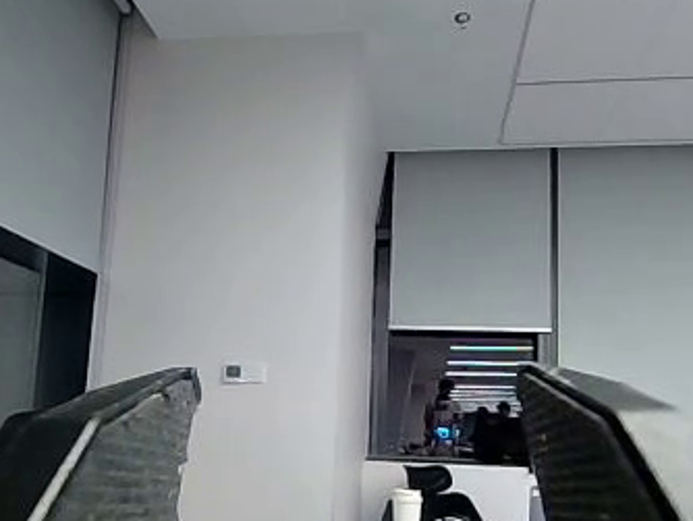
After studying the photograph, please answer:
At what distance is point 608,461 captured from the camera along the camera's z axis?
0.069 m

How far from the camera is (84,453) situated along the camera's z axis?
6.6cm

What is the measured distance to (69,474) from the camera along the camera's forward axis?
64mm

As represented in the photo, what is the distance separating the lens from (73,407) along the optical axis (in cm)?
7.5

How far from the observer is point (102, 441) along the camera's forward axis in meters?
0.069
